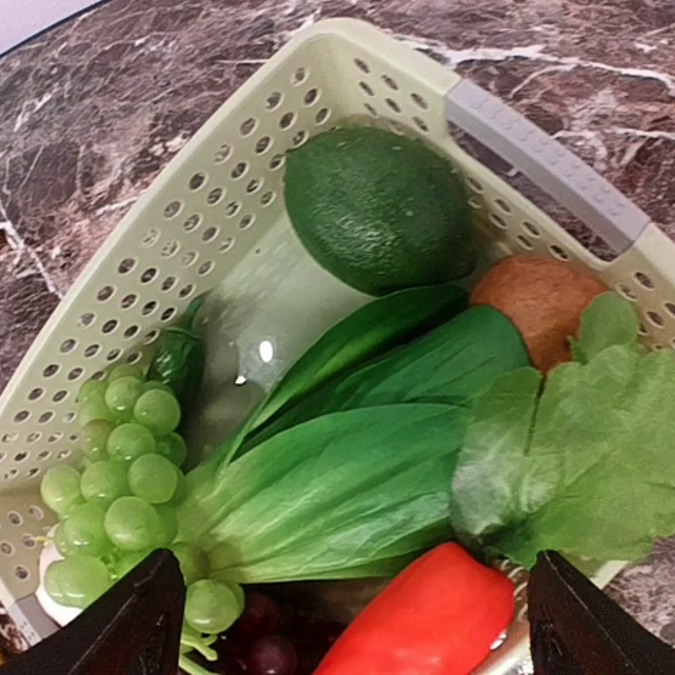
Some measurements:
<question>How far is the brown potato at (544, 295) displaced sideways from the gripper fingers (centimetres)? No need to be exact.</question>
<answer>right 6 cm</answer>
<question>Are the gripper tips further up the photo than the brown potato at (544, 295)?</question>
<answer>no</answer>
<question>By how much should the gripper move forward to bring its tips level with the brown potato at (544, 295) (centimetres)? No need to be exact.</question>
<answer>9 cm</answer>
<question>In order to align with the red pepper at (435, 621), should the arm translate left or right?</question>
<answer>right</answer>
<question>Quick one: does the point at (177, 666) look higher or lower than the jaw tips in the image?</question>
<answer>lower</answer>
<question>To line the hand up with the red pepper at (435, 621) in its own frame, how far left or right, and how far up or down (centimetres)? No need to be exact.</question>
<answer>right 2 cm; down 5 cm</answer>
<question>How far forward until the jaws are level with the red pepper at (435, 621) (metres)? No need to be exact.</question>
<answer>0.02 m</answer>
